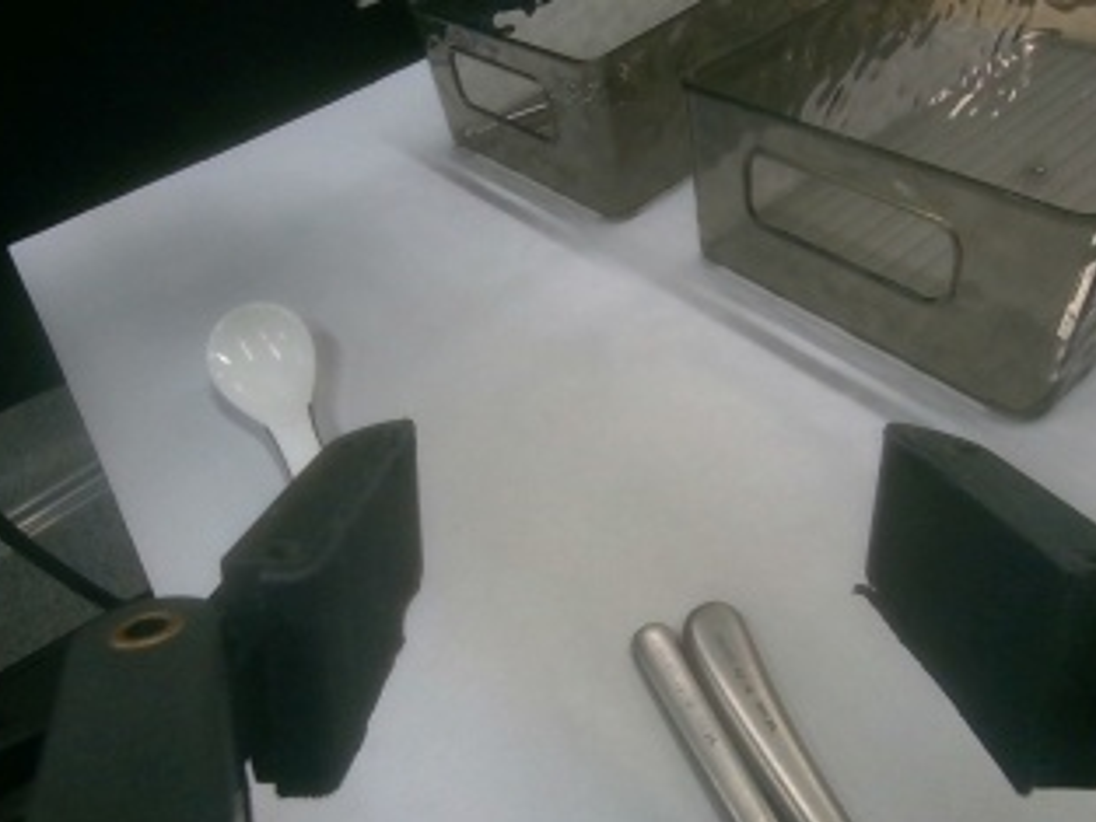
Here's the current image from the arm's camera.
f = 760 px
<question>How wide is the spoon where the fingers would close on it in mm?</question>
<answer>The width of the spoon is 39 mm.</answer>
